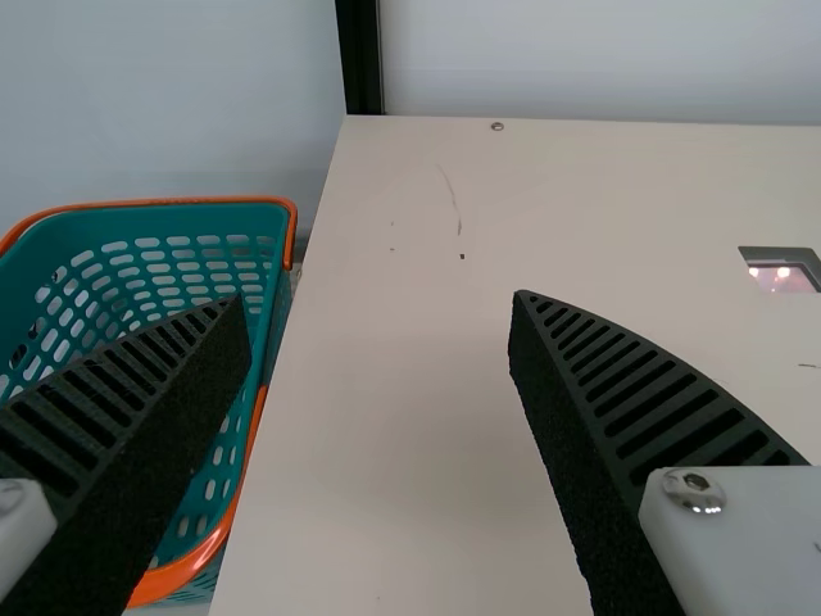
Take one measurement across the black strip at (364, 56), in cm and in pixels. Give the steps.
True span: about 4.0 cm
Edge pixels: (341, 58), (380, 56)
Apparent span = sqrt((380 - 341)^2 + (58 - 56)^2) = 39 px
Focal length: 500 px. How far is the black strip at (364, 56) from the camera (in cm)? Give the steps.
Distance = focal length * true span / apparent span = 500 * 4.0 / 39 = 51.3 cm
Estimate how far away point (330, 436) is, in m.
0.31
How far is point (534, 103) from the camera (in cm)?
58.1
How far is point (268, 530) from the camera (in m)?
0.27
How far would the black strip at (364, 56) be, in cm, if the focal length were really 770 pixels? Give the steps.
Distance = focal length * true span / apparent span = 770 * 4.0 / 39 = 79.0 cm
